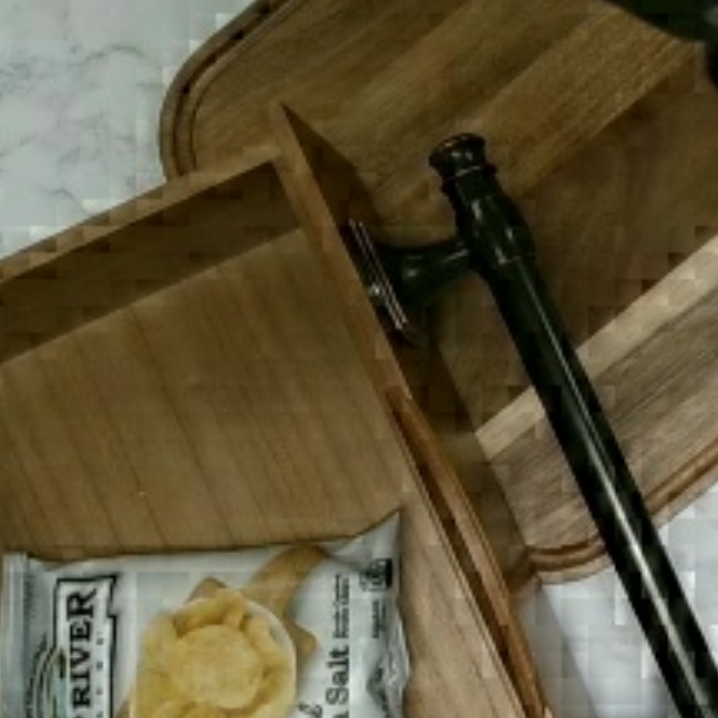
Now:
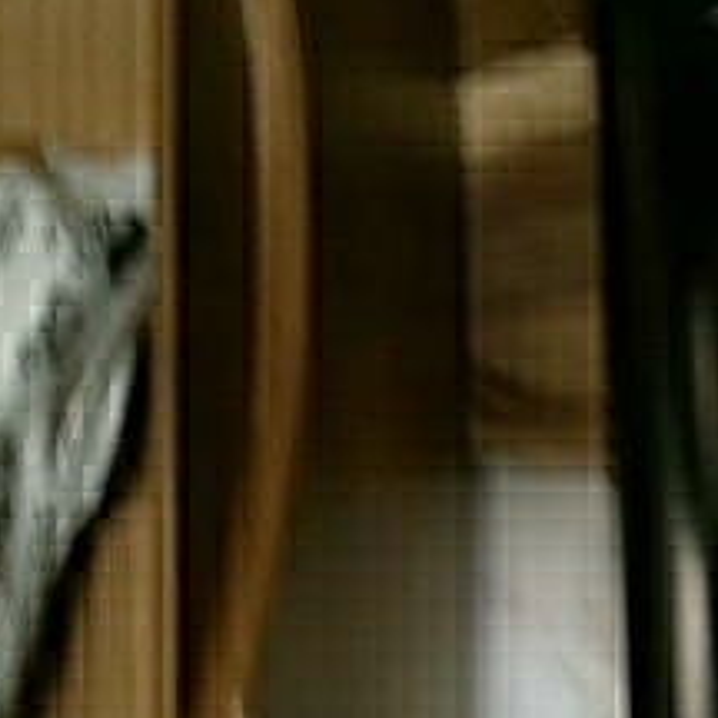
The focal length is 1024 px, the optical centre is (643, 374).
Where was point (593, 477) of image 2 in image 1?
[598, 573]
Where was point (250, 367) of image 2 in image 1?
[494, 606]
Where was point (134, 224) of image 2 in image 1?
[386, 559]
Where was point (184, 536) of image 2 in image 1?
[509, 670]
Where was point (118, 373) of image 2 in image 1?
[399, 622]
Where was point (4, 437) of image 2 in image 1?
[379, 667]
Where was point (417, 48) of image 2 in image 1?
[461, 434]
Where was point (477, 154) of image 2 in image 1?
[491, 455]
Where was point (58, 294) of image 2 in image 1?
[373, 603]
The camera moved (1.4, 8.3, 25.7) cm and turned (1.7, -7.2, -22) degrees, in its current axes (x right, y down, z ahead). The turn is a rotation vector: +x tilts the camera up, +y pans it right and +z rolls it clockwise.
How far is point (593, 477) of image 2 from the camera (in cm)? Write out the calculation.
Same point in image 1: (598, 573)
Lens distortion: small
Corrected for the turn = (598, 573) rotated by (-1.7, 7.2, 22) degrees = (646, 596)
Disparity in y = 596 - 477 = 119 px
Pixels from centre = 596 - 374 = 222 px
Depth = (focal length * move down - pixels from centre * move ahead) / disparity = (1024 * 8.3 - 222 * 25.7) / 119 = (8499.2 - 5705.4) / 119 = 2793.8 / 119 = 23.5 cm
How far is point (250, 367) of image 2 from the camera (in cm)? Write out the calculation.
Same point in image 1: (494, 606)
Lens distortion: small
Corrected for the turn = (494, 606) rotated by (-1.7, 7.2, 22) degrees = (539, 586)
Disparity in x = 539 - 250 = 289 px
Pixels from centre = 539 - 643 = -104 px
Depth = (focal length * move right - pixels from centre * move ahead) / disparity = (1024 * 1.4 - (-104) * 25.7) / 289 = (1433.6 - (-2672.8)) / 289 = 4106.4 / 289 = 14.2 cm
